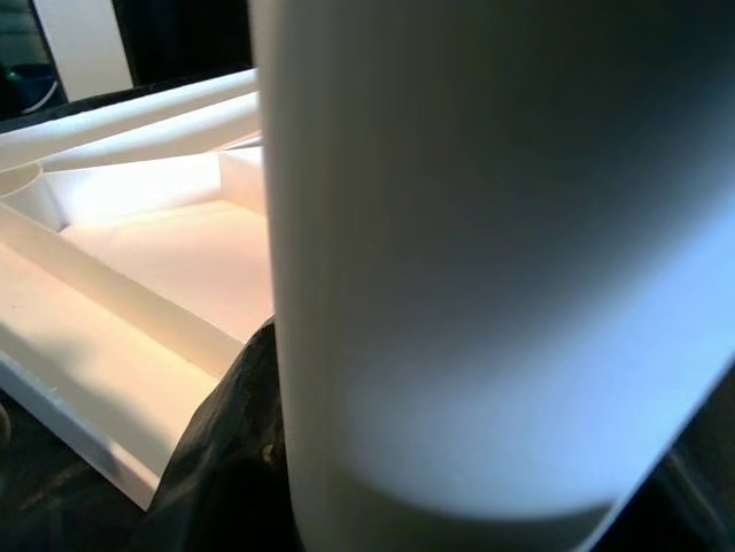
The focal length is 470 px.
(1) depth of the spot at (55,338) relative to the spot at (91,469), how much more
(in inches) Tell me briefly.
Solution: 1.5 inches farther.
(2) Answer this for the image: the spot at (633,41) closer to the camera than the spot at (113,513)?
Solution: Yes.
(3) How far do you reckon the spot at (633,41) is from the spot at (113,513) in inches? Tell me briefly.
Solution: Somewhere around 6.6 inches.
